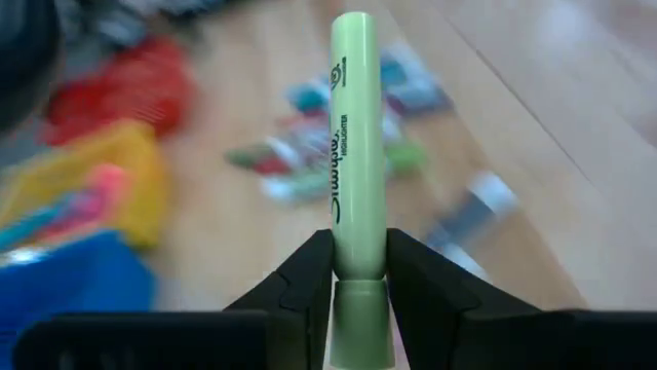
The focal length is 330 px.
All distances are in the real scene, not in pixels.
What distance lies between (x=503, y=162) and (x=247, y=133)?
0.753ft

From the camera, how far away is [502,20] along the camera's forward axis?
0.31m

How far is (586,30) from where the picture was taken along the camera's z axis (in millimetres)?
270

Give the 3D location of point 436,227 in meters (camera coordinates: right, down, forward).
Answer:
(0.069, 0.026, 0.215)

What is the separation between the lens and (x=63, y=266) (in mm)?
249

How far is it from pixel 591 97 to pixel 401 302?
9.49 inches

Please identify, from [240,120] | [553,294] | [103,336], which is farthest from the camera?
[240,120]

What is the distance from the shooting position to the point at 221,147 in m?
0.33

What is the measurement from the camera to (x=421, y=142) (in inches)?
10.15

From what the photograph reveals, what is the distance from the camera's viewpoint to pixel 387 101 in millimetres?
283

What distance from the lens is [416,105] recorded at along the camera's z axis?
0.907 feet

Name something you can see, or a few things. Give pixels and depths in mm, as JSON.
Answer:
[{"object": "light-green marker", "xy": [358, 154], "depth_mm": 106}]

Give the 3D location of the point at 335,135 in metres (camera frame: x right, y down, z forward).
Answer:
(0.002, -0.018, 0.111)

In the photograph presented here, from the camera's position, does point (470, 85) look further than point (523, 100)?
Yes

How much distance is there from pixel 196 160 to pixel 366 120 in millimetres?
265

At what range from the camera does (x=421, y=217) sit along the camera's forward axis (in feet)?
0.73

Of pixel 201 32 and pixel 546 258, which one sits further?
pixel 201 32

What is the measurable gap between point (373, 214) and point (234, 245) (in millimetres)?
183
